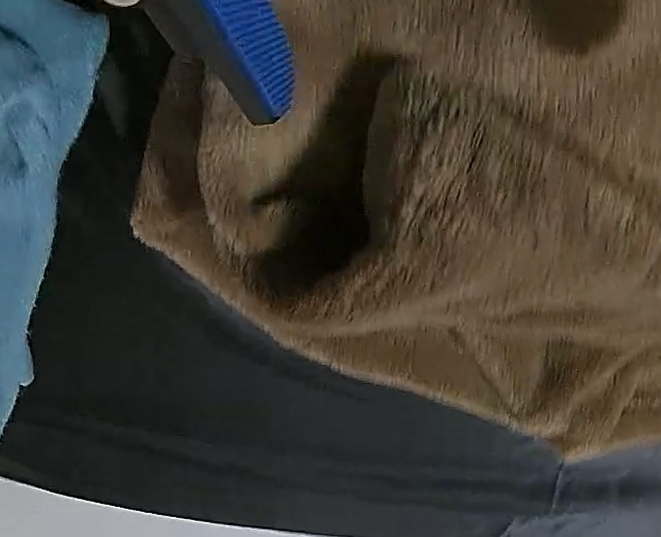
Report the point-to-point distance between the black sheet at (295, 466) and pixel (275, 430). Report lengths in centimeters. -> Measured in 3D, the distance from the black sheet at (295, 466) to pixel (275, 430) is 3.7 cm.
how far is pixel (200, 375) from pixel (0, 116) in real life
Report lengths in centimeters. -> Between pixel (0, 116) and pixel (200, 375), the distance is 17.1 cm.
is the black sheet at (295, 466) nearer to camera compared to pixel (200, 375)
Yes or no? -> No.
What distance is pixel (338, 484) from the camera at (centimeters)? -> From the viewpoint of this photo, pixel (338, 484) is 35.1 cm away.
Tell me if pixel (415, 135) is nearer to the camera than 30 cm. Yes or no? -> Yes.
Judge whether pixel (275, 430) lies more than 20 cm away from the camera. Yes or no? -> Yes.
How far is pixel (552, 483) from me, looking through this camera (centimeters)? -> Looking through the camera, pixel (552, 483) is about 33.7 cm away.
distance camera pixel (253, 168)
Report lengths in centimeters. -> The range from the camera to pixel (253, 168) is 16.4 cm.
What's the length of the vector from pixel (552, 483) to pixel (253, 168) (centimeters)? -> A straight line from pixel (552, 483) to pixel (253, 168) would be 27.5 cm long.
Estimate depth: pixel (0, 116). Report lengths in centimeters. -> The camera's distance to pixel (0, 116) comes out to 14.9 cm.
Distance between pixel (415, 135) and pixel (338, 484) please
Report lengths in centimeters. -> The direct distance between pixel (415, 135) and pixel (338, 484) works out to 26.1 cm.
